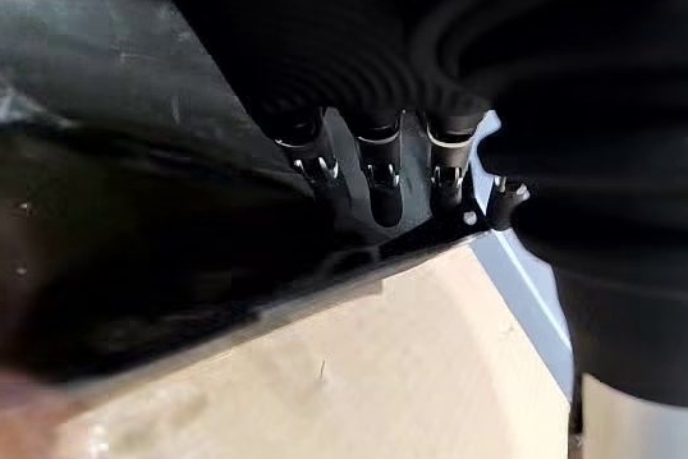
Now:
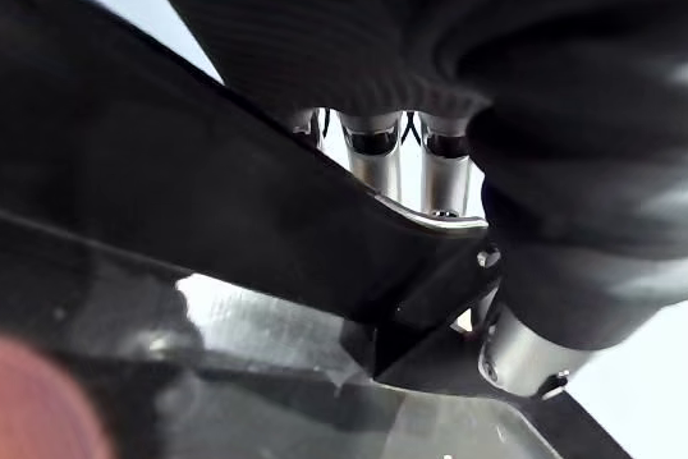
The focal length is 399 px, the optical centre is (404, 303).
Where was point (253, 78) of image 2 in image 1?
on the gripper
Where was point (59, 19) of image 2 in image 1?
out of view
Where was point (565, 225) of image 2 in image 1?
on the gripper
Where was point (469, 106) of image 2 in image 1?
on the gripper
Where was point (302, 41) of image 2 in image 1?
on the gripper
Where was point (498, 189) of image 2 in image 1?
on the gripper
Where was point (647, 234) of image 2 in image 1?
on the gripper
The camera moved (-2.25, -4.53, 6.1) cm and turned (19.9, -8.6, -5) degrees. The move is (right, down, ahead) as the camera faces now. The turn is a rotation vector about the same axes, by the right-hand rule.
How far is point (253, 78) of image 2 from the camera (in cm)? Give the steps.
Match in image 1: it moves with the camera, so can't triangulate
Estimated depth ~ 8.7 cm
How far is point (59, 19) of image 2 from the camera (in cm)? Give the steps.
Match in image 1: out of view, so can't triangulate
Estimated depth ~ 6.9 cm
